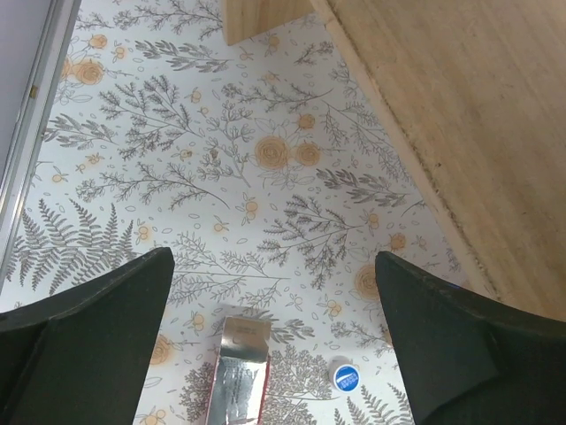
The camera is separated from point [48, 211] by 0.358 meters.
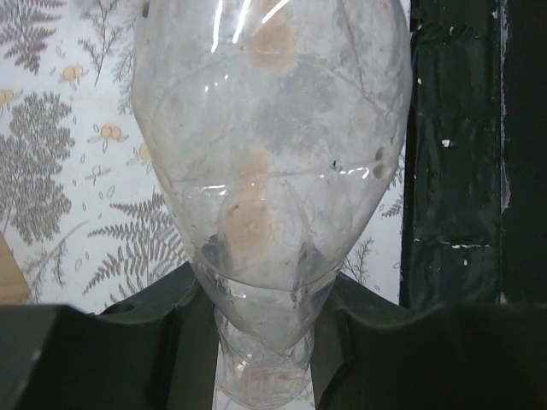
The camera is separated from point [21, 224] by 0.256 meters.
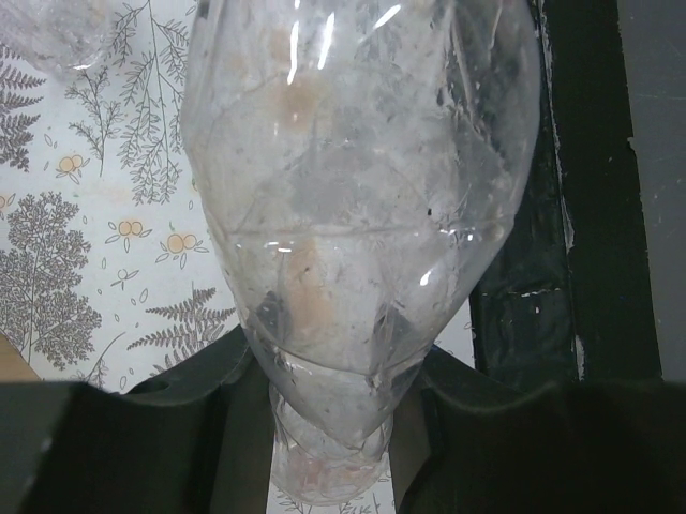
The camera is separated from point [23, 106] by 0.290 meters.
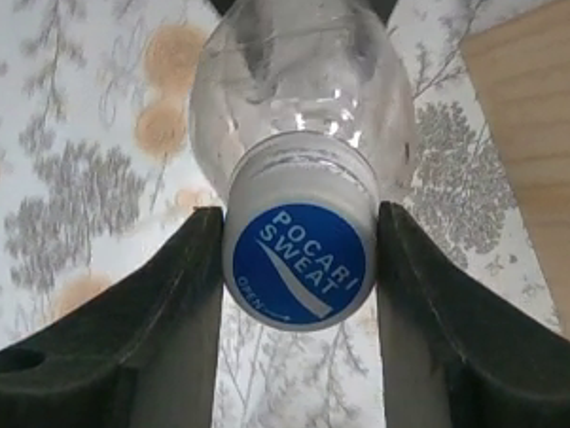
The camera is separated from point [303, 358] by 0.432 meters.
